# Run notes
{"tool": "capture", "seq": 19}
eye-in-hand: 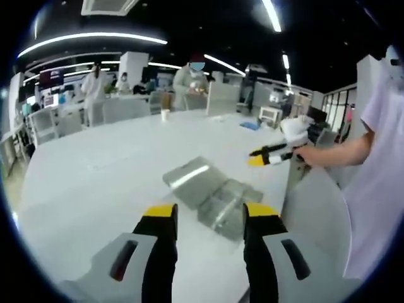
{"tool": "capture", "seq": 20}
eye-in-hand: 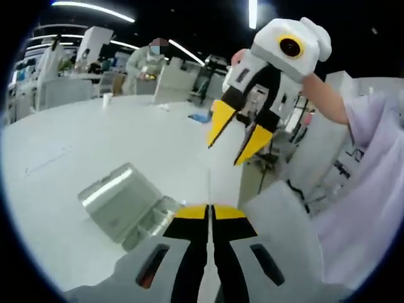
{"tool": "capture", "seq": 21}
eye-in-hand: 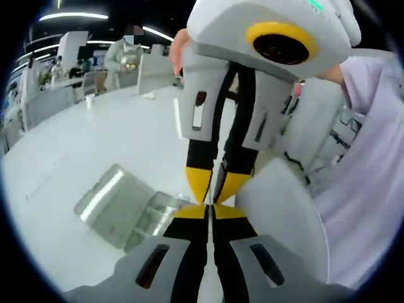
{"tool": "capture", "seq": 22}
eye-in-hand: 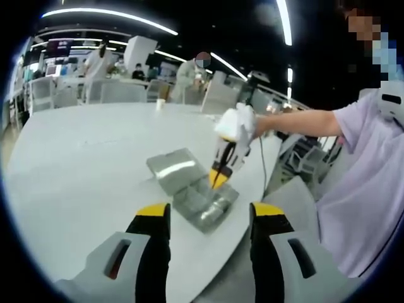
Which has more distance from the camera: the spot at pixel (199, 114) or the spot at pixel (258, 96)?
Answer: The spot at pixel (258, 96)
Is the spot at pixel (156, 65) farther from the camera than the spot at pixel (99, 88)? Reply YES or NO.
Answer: YES
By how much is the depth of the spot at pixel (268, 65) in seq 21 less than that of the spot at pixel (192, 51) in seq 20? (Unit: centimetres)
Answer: 406.9 centimeters
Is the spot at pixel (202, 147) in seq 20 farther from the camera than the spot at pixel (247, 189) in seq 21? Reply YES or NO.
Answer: YES
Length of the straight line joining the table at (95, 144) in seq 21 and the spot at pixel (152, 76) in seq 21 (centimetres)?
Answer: 94.3 centimeters
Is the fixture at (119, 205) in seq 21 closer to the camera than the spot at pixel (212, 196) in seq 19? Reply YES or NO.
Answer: YES
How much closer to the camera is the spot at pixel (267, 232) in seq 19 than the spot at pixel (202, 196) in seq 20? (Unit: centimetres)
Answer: 32.4 centimeters
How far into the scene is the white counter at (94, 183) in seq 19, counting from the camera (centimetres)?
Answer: 32.0 centimeters
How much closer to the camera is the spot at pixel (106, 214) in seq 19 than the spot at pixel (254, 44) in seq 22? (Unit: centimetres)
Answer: 258.1 centimeters
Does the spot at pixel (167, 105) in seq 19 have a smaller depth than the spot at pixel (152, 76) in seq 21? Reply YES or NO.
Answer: NO
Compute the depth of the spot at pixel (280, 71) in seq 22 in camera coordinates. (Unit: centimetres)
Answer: 357.0 centimeters
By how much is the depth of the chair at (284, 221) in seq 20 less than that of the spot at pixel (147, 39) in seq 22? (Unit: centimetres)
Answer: 305.2 centimeters
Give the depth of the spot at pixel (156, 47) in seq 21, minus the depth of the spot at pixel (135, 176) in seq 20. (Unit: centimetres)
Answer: 352.1 centimeters
